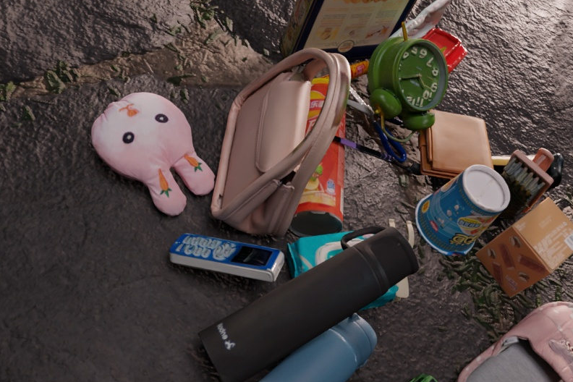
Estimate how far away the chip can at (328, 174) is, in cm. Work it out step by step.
Edge pixels: (329, 75), (305, 236)
Real size parallel to the image plane ~ 21.4 cm
Size in pixels = sqrt((329 - 305)**2 + (236 - 75)**2) = 163 px
Focal length ~ 660 px
Distance = focal length * real size / size in pixels = 660 * 21.4 / 163 = 86.7 cm
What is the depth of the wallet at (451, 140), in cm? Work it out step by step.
Edge pixels: (418, 144), (489, 144)
Real size parallel to the image plane ~ 10.4 cm
Size in pixels = 489 - 418 = 71 px
Distance = focal length * real size / size in pixels = 660 * 10.4 / 71 = 96.7 cm
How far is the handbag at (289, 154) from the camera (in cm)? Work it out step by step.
Edge pixels: (318, 48), (230, 226)
Real size parallel to the image plane ~ 23.2 cm
Size in pixels = sqrt((318 - 230)**2 + (226 - 48)**2) = 199 px
Distance = focal length * real size / size in pixels = 660 * 23.2 / 199 = 76.9 cm
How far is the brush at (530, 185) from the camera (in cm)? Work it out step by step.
Edge pixels: (517, 149), (517, 220)
Real size parallel to the image plane ~ 9.9 cm
Size in pixels = 220 - 149 = 71 px
Distance = focal length * real size / size in pixels = 660 * 9.9 / 71 = 92.0 cm
